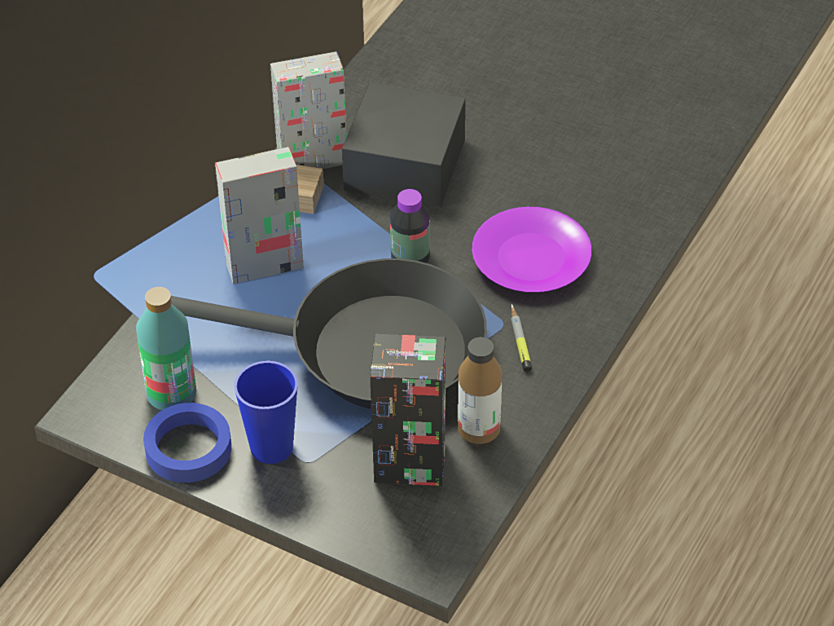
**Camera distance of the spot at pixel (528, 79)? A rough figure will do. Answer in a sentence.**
The spot at pixel (528, 79) lies at roughly 3.0 m from the camera.

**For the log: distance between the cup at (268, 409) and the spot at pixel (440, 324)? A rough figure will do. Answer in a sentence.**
In the real scene, the cup at (268, 409) and the spot at pixel (440, 324) are separated by 0.3 m, point to point.

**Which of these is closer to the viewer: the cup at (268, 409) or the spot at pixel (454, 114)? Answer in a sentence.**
Of the cup at (268, 409) and the spot at pixel (454, 114), the one in front from the camera's view is the cup at (268, 409).

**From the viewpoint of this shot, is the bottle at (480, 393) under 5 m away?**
yes

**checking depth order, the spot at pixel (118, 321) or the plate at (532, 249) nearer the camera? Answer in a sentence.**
Of the spot at pixel (118, 321) and the plate at (532, 249), the camera is closer to the plate at (532, 249).

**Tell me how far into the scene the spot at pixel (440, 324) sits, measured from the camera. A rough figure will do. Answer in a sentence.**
From the lens, the spot at pixel (440, 324) is about 2.7 m away.

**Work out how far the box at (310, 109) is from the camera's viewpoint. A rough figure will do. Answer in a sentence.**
The camera sees the box at (310, 109) at a depth of 2.8 m.

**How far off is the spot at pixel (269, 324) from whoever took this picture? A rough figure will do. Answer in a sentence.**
The camera's distance to the spot at pixel (269, 324) comes out to 2.6 m.

